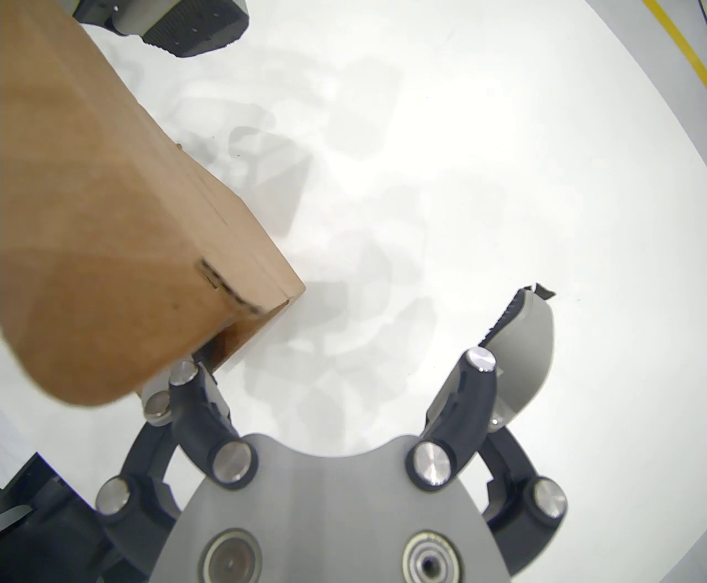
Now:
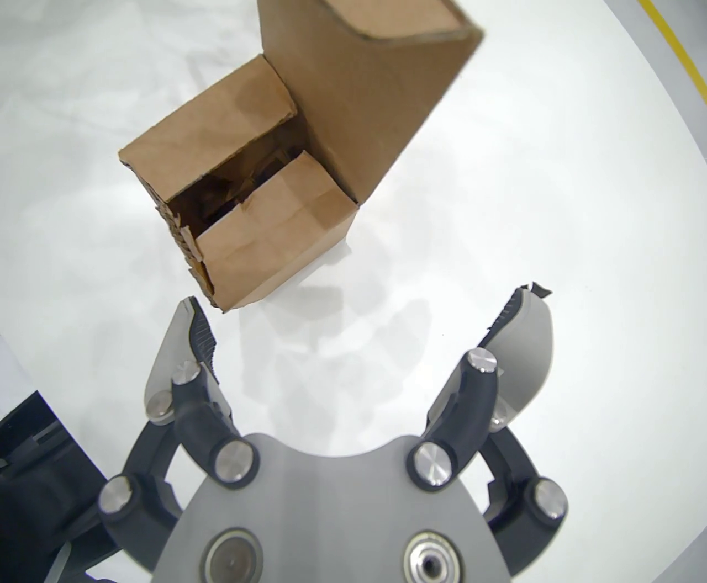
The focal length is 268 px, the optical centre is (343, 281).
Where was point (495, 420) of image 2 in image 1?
on the gripper
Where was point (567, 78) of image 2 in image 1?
[544, 79]
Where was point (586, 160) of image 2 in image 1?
[570, 165]
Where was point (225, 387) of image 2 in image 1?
hidden
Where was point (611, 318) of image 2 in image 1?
[609, 325]
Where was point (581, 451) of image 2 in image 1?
[588, 460]
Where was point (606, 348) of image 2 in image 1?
[607, 356]
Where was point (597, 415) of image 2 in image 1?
[602, 423]
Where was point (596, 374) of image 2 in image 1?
[598, 383]
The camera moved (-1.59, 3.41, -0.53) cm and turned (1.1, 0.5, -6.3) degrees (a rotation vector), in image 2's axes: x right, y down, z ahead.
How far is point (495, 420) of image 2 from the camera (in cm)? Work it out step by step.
Match in image 1: it moves with the camera, so can't triangulate
Depth by eye ≈ 7.6 cm
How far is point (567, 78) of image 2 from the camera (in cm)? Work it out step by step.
Match in image 1: (544, 79)
Lens distortion: too large to triangulate
Depth by eye ≈ 20.7 cm
